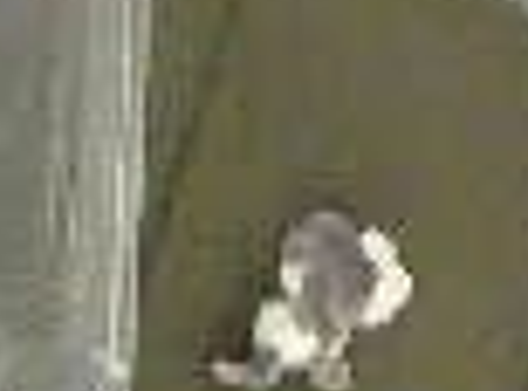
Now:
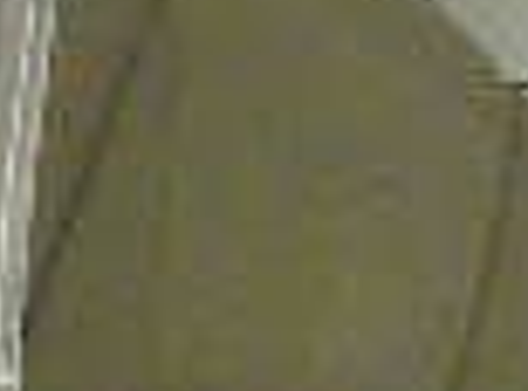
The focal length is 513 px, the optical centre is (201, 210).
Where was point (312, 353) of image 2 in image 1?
[397, 340]
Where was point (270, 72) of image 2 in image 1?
[343, 68]
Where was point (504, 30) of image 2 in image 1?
out of view
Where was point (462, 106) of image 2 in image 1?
out of view
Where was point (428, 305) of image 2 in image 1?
[510, 289]
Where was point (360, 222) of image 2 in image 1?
[439, 210]
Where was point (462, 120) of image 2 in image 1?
out of view
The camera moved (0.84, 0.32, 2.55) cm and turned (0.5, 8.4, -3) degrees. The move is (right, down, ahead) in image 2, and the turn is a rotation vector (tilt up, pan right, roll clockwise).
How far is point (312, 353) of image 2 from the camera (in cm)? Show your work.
In image 1: (397, 340)
Lens distortion: too large to triangulate
Depth by eye: about 54.3 cm
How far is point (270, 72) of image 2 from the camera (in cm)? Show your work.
In image 1: (343, 68)
Lens distortion: too large to triangulate
Depth by eye: about 52.5 cm
